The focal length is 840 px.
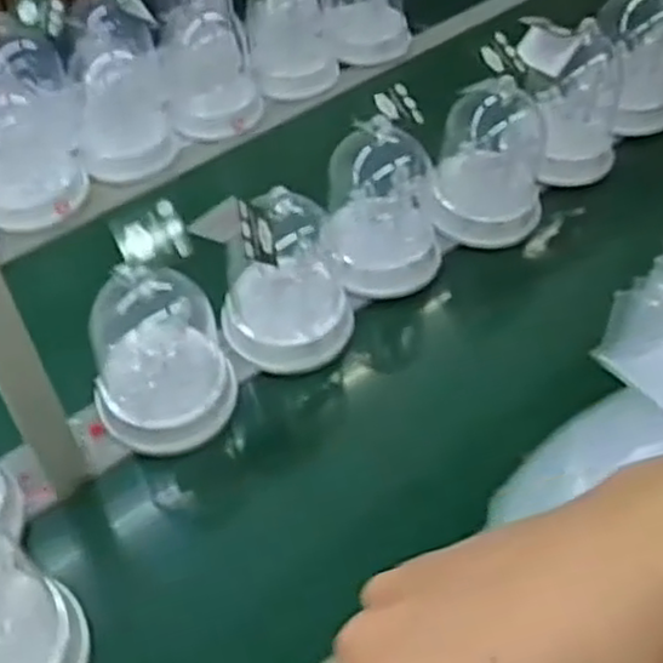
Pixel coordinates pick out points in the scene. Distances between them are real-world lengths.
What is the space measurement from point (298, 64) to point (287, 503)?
713 millimetres

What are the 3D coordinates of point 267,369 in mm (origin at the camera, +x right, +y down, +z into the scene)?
(-74, 43, 966)

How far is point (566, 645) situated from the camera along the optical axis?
0.747 ft

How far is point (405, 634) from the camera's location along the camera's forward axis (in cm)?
24.6

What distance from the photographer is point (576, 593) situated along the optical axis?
23.1cm

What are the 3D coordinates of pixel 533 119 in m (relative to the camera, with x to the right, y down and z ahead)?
(0.252, -0.266, 1.051)

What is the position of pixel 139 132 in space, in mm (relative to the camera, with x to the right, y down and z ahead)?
(-283, -293, 1208)

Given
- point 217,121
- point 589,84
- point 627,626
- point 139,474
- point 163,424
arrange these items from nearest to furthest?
point 627,626 → point 163,424 → point 139,474 → point 589,84 → point 217,121

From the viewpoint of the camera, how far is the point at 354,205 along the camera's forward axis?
1011mm

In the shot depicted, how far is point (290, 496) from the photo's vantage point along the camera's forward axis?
1.090 m

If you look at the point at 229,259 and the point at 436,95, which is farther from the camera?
the point at 436,95

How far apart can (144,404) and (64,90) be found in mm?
608

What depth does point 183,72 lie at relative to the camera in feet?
4.086

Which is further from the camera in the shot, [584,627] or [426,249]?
[426,249]

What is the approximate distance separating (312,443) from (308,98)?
24.02 inches

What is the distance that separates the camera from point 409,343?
1.155 m

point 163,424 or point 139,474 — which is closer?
point 163,424

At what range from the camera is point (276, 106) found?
1362 mm

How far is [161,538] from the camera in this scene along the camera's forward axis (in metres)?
1.050

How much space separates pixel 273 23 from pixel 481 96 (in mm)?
438

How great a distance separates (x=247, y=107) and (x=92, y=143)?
0.903 ft

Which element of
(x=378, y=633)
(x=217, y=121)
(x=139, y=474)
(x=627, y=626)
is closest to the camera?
(x=627, y=626)

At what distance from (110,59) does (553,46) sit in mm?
608
